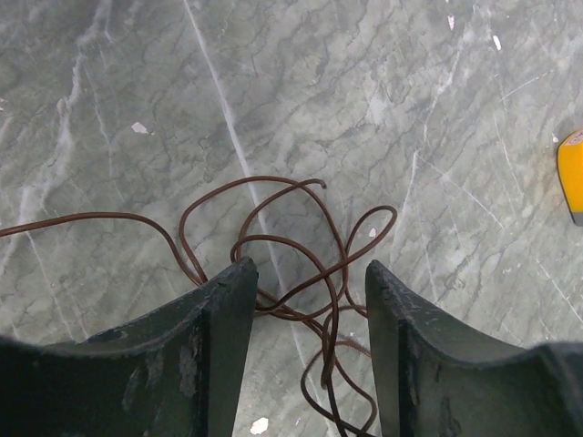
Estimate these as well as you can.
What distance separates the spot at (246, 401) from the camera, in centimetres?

About 16.6 centimetres from the camera.

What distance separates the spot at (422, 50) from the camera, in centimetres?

About 19.2 centimetres from the camera.

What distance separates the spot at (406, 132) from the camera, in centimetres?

About 18.9 centimetres from the camera.

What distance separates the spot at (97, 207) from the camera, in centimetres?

About 15.0 centimetres from the camera.

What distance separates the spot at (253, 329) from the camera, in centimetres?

About 16.7 centimetres from the camera.

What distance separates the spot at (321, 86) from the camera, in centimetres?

About 17.6 centimetres from the camera.

